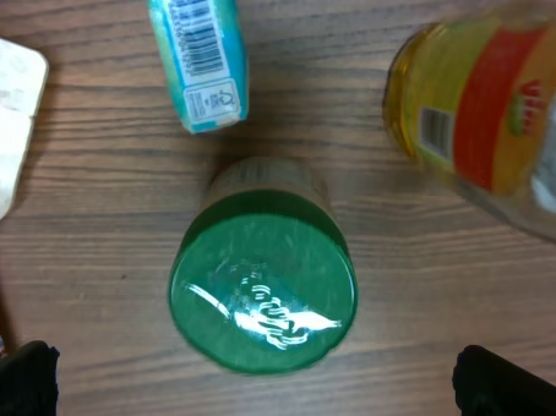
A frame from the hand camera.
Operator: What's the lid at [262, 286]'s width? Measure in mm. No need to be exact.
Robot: Approx. 61 mm
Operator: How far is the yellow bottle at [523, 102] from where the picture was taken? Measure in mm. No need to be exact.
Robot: Approx. 90 mm
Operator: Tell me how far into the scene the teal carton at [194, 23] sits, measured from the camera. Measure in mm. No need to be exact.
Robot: Approx. 135 mm
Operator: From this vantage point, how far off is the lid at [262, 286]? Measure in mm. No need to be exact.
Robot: Approx. 130 mm
